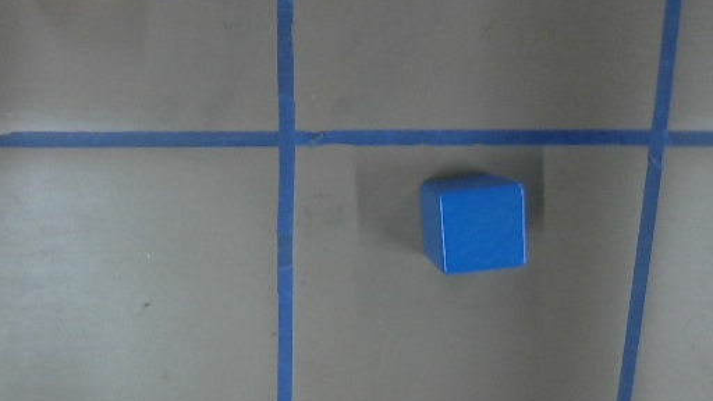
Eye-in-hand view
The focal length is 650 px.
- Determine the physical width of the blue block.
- ~60 millimeters.
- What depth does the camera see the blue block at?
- ~372 millimeters.
